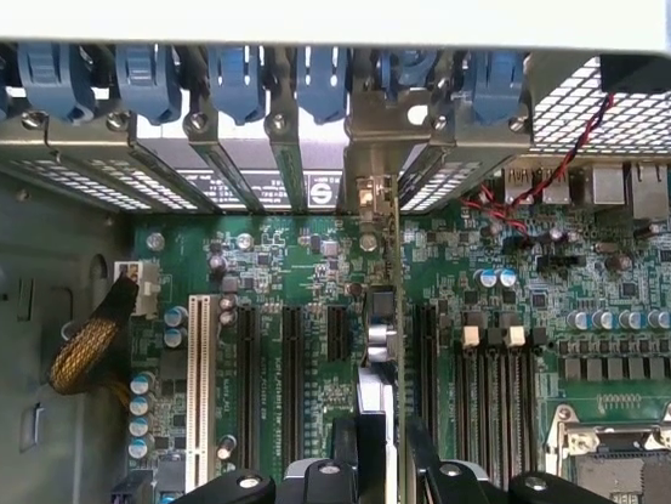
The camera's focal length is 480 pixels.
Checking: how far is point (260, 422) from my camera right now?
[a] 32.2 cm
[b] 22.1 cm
b

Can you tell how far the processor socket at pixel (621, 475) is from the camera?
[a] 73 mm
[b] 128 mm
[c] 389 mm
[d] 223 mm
d

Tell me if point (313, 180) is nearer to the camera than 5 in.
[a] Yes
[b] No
b

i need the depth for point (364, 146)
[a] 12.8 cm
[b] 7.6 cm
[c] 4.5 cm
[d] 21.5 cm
a

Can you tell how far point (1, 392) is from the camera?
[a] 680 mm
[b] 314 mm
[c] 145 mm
c

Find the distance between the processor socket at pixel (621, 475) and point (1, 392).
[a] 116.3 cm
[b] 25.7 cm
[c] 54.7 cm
b

